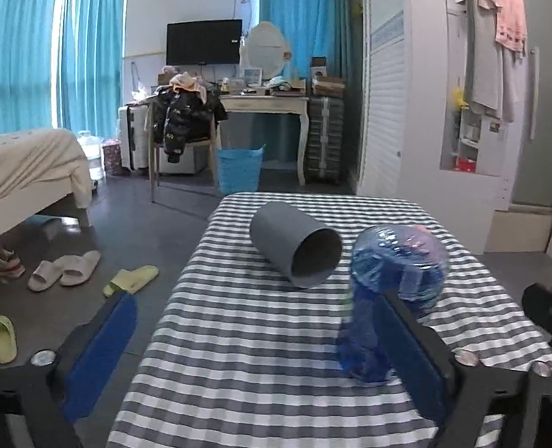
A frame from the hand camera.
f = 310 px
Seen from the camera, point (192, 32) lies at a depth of 2.38 meters.
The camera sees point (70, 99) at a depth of 2.79 meters.
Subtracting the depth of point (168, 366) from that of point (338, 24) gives 2.07 meters.
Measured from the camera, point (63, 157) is 1.25 meters away.
